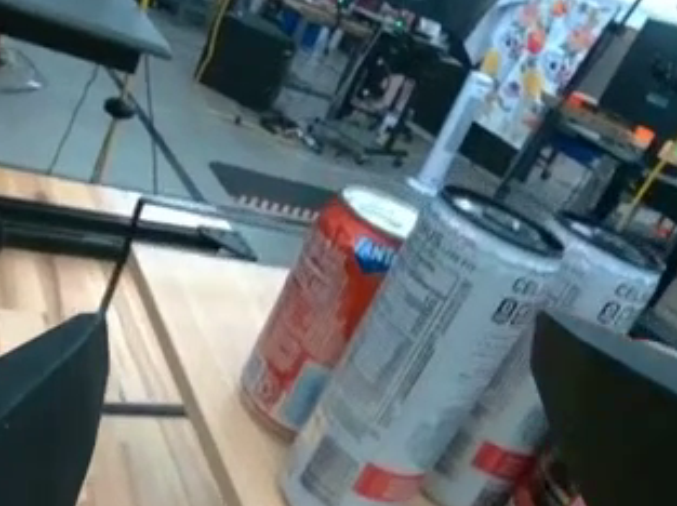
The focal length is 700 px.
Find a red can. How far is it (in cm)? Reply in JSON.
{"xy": [366, 221], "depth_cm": 32.0}
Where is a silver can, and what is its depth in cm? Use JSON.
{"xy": [463, 295], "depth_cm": 25.9}
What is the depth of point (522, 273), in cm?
25.5
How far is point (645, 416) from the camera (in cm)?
8.0
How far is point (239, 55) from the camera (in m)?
4.653
